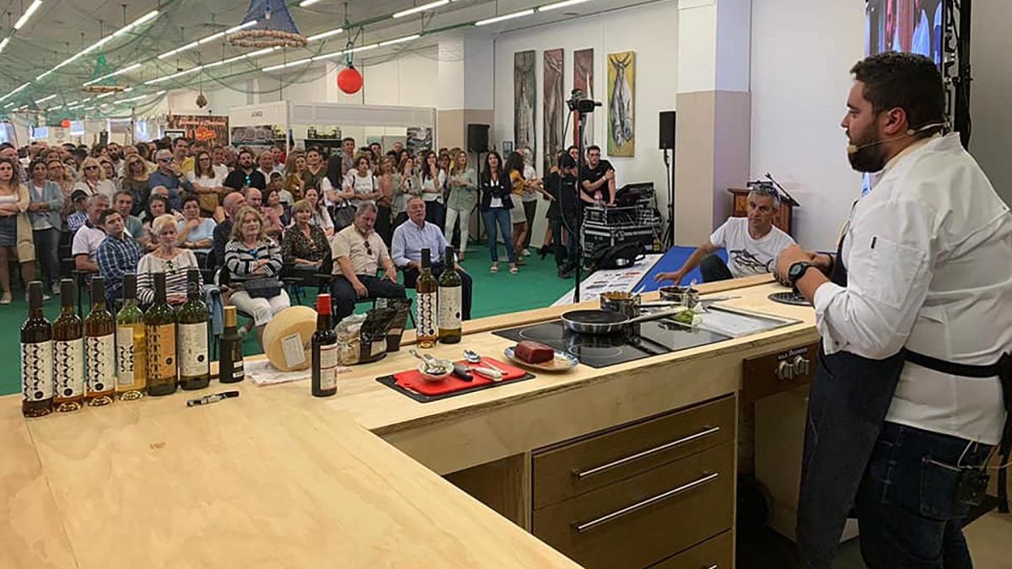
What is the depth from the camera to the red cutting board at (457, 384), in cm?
204.7
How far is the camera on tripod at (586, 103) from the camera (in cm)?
457.8
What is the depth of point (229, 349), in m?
2.041
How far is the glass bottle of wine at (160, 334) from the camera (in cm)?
188.7
